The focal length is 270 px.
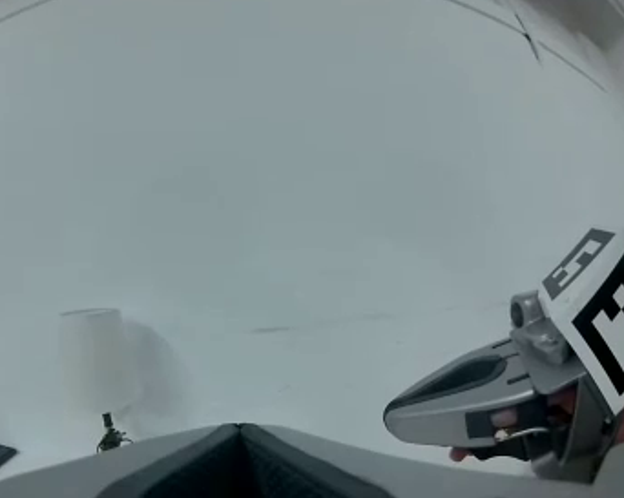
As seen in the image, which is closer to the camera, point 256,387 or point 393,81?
point 256,387

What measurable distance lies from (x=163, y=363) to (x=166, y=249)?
9.61 inches

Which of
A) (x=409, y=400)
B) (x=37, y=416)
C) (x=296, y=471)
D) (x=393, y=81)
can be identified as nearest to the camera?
(x=296, y=471)

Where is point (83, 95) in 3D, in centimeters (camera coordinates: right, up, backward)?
(-52.2, 40.8, -49.2)

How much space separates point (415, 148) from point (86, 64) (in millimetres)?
855

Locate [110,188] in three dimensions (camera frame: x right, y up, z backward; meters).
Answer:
(-0.419, 0.146, -0.487)

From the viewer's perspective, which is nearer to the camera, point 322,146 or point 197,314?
point 197,314

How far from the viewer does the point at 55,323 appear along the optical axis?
1.354 feet

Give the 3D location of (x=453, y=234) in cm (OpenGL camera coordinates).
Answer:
(35.3, 4.2, -69.2)

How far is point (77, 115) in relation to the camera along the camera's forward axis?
1.586ft

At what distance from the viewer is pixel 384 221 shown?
2.101ft

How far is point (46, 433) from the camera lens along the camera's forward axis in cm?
36.1

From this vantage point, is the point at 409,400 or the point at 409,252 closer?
the point at 409,400

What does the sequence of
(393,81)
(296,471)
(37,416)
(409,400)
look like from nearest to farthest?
(296,471), (409,400), (37,416), (393,81)

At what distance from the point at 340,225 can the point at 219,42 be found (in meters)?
0.54

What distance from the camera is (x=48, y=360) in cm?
39.4

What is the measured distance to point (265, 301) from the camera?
54.7 cm

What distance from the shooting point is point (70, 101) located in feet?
1.58

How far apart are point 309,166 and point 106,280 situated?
50.0 centimetres

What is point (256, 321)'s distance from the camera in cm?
53.7

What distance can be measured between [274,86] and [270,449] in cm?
70.6

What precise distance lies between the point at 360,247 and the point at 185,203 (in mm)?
384

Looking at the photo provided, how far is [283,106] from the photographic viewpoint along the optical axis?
24.17 inches
